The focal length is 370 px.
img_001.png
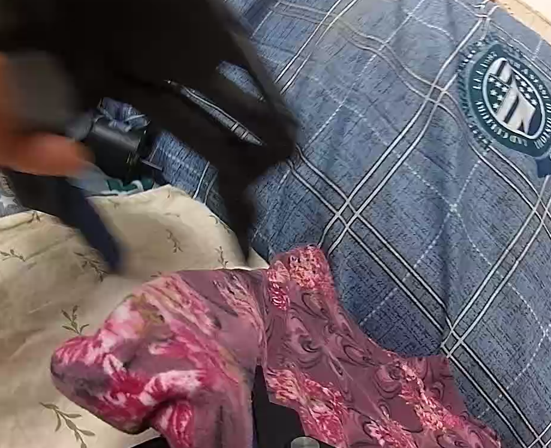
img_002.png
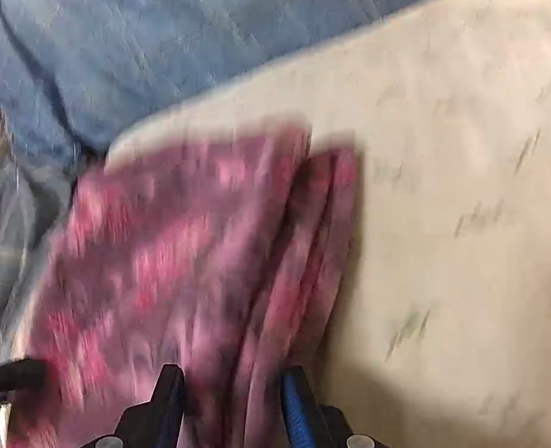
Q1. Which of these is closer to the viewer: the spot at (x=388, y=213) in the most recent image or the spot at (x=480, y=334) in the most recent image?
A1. the spot at (x=480, y=334) in the most recent image

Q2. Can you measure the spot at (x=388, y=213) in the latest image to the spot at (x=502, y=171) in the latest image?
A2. approximately 61mm

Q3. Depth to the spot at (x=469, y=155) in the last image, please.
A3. approximately 165mm

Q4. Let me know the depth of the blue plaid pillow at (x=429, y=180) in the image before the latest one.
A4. approximately 333mm

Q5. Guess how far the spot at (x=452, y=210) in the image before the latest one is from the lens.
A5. approximately 325mm

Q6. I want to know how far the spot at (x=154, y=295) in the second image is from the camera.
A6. approximately 172mm

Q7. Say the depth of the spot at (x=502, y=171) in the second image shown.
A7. approximately 149mm

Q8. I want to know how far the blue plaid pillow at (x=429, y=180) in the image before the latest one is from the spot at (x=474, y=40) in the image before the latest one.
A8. approximately 188mm

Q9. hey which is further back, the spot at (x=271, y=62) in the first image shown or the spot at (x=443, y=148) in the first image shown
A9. the spot at (x=271, y=62) in the first image shown

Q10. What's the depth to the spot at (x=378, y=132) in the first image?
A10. approximately 350mm

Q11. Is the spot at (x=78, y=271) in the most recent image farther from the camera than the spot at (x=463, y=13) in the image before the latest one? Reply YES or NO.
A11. NO

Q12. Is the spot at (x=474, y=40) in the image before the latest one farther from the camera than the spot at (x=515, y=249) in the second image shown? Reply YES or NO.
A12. YES

